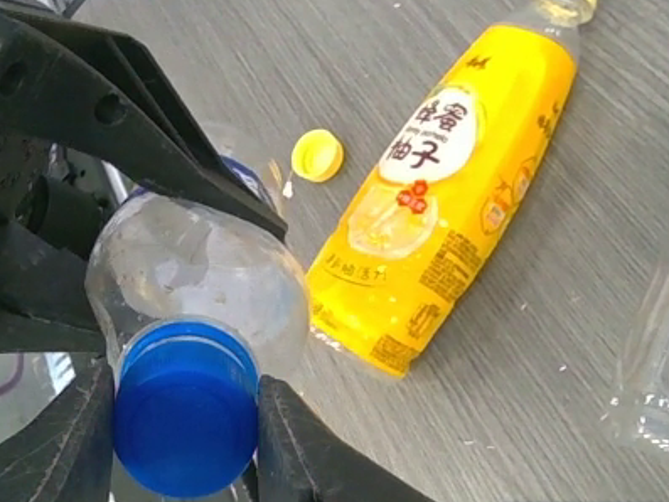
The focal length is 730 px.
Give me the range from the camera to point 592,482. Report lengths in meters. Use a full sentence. Point 592,482 has a depth from the camera of 0.335 m.
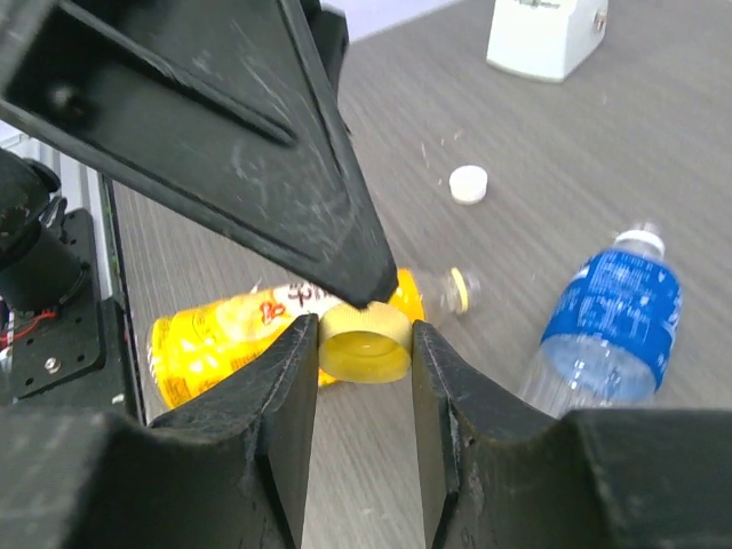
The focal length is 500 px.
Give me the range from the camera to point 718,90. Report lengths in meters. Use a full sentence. Point 718,90 has a depth from the camera of 0.451 m.
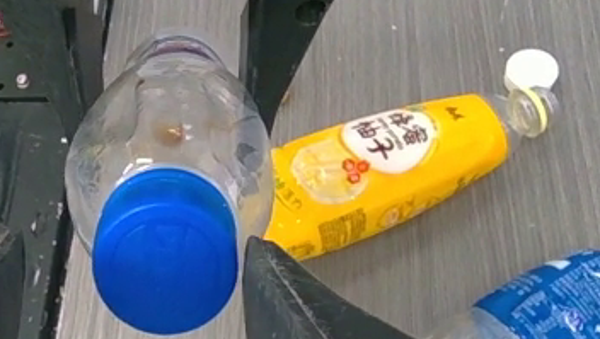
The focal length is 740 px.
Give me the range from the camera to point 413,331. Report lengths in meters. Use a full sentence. Point 413,331 has a depth from the camera of 0.458 m.
